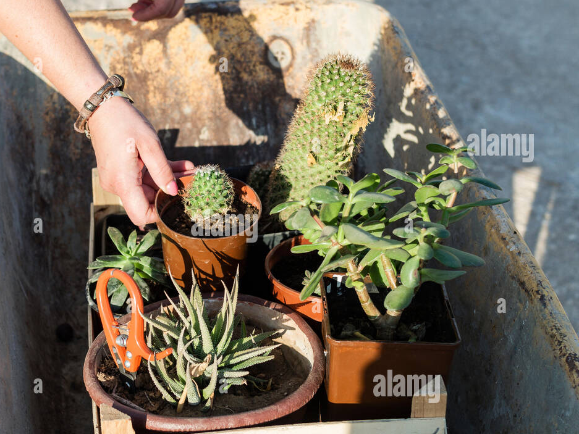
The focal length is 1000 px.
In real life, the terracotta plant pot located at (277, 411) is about 21cm long.
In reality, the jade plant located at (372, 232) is 19cm wide.
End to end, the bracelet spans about 6cm.
